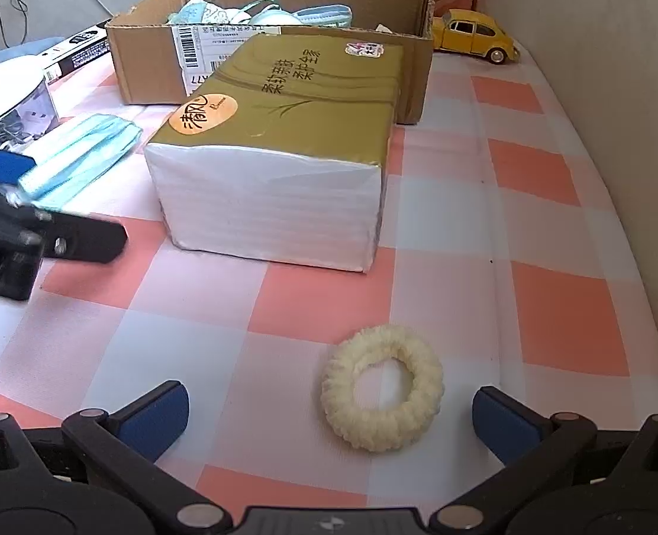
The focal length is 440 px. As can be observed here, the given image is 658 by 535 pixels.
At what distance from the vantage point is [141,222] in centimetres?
21.5

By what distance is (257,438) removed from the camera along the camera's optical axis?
5.57 inches

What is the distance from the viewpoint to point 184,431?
0.142 metres

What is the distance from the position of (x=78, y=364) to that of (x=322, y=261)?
0.113 meters

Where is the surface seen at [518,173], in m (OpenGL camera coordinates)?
(0.115, 0.058, -0.248)

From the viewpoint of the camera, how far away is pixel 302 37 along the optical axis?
232 millimetres

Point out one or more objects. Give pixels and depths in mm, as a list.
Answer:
- yellow toy car (474, 35): 366 mm
- cream scrunchie (381, 387): 155 mm
- cardboard box (263, 39): 231 mm
- gold tissue pack (282, 141): 158 mm

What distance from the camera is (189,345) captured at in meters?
0.167

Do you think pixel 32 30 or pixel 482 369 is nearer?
pixel 482 369

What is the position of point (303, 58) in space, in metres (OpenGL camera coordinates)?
(-0.013, 0.107, -0.208)

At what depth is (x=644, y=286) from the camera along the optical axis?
0.197m

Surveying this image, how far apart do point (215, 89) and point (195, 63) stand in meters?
0.107

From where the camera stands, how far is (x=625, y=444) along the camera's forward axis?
72 millimetres

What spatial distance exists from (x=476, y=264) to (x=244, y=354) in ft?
0.367

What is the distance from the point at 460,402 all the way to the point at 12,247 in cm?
16.0

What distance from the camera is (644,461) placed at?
60 millimetres

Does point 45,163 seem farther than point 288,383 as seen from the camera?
Yes

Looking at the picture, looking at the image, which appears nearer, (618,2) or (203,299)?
(203,299)
